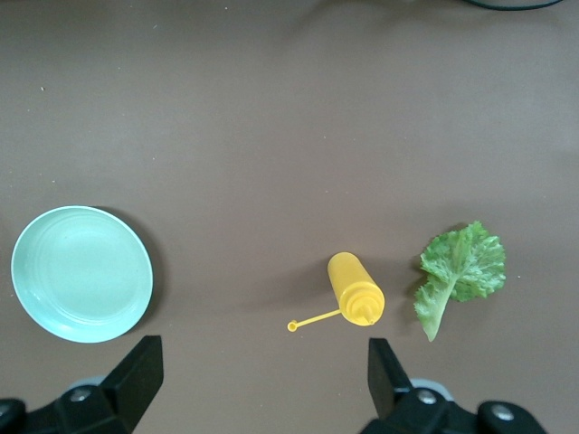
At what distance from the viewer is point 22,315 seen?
0.522 metres

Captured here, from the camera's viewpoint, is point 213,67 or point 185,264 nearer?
point 213,67

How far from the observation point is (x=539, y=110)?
47.5 cm

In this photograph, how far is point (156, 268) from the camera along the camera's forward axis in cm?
51.1

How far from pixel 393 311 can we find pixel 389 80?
0.329 m

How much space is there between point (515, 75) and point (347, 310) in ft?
1.290

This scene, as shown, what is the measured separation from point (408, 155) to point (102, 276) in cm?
47.1

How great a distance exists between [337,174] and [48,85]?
418mm

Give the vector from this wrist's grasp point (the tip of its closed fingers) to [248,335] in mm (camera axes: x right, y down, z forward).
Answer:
(-54, 115, 359)

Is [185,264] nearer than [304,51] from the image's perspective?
No

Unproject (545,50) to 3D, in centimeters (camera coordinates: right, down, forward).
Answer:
(34.0, -22.6, 46.4)

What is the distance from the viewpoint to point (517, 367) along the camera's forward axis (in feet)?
1.722

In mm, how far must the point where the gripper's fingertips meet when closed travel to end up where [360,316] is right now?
218

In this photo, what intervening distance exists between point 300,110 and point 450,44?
0.718 feet

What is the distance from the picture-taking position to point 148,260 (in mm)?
492

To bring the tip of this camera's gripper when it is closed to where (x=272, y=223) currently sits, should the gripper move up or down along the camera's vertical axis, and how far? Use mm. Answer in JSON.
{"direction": "up", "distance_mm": 53}

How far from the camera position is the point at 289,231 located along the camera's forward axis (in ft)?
1.644

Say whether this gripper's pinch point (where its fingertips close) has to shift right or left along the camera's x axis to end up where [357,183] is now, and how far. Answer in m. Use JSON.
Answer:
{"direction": "right", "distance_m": 0.103}

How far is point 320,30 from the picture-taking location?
46.4 cm

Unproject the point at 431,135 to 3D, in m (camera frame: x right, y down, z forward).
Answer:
(0.192, -0.116, 0.481)

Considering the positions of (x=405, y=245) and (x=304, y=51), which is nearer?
(x=304, y=51)

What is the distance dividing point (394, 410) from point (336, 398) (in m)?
0.488

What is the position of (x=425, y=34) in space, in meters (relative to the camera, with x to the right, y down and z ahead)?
(0.179, -0.246, 0.463)

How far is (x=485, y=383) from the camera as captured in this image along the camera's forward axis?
529 mm

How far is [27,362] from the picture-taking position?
53.2cm
